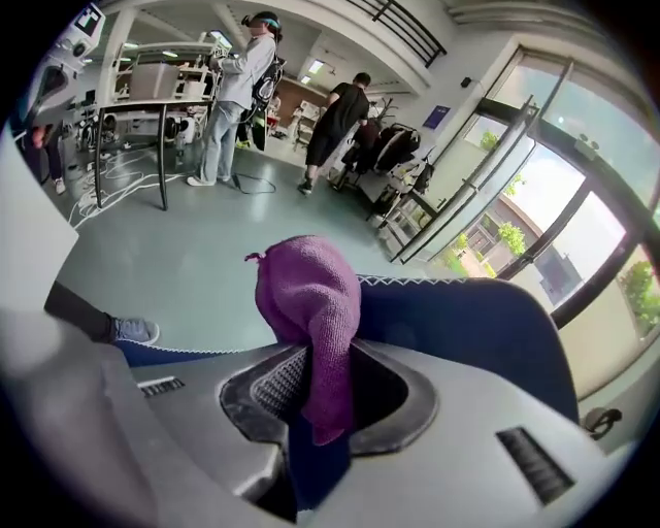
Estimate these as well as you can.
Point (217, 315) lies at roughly sixty-four centimetres from the camera.
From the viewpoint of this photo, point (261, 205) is one hundred thirty-four centimetres away.
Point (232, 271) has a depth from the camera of eighty-two centimetres.
